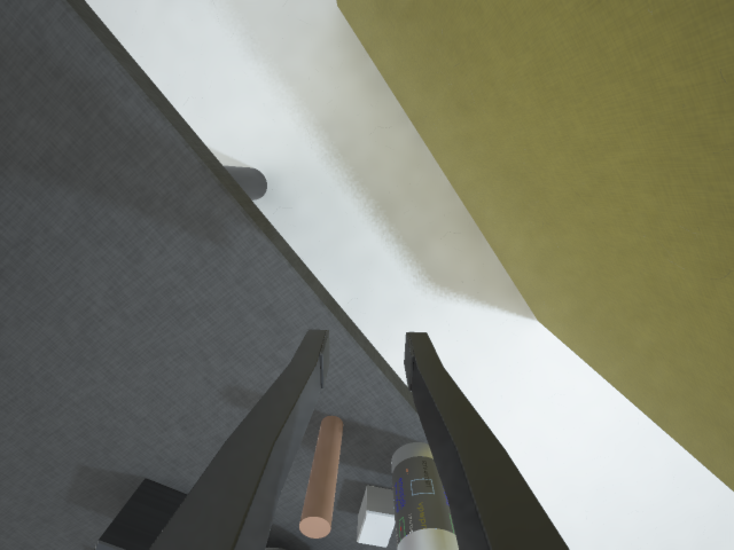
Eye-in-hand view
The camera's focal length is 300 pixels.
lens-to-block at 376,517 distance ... 27.8 centimeters
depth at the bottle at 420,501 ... 23.2 centimeters
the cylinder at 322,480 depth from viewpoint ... 21.6 centimeters
